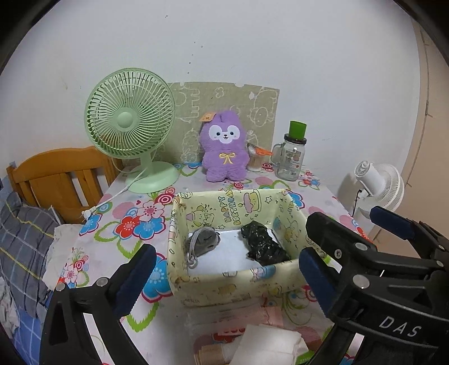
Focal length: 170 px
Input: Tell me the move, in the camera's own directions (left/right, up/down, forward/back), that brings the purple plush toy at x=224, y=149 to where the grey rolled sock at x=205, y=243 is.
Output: 2.9 centimetres left / 20.3 centimetres down / 20.8 centimetres back
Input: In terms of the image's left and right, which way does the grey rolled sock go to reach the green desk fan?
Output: Left
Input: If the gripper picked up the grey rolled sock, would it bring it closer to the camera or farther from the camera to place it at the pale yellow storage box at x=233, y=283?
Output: Closer
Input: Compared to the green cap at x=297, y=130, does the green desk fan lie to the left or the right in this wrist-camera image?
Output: Left
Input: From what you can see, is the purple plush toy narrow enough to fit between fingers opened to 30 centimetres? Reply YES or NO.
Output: YES
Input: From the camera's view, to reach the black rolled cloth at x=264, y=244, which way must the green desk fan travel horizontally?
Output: Right
